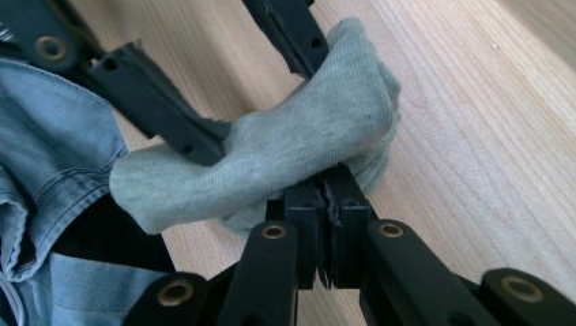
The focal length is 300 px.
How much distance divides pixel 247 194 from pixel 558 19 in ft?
0.474

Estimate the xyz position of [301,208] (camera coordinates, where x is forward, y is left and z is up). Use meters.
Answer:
(0.063, -0.003, -0.010)

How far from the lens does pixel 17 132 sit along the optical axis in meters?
0.210

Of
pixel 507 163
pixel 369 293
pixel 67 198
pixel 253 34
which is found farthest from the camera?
pixel 67 198

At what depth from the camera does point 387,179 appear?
0.117 metres

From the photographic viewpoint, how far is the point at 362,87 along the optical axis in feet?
0.228

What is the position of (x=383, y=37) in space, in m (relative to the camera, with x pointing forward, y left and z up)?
(0.131, -0.042, 0.056)

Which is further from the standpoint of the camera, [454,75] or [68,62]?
[454,75]

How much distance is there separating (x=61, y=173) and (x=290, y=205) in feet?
0.730

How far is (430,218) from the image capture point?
11.0 cm

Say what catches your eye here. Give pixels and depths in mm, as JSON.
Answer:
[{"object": "sock", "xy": [286, 153], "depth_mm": 67}, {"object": "blue denim sleeve", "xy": [46, 156], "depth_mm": 214}]

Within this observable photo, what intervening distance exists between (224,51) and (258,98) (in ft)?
0.107

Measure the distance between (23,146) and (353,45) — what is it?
0.241m

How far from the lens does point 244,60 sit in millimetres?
141

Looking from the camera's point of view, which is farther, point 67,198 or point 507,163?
point 67,198

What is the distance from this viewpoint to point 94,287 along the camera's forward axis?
7.07 inches

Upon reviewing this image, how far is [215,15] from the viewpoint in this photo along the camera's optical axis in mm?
150

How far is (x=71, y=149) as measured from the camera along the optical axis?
0.238 metres
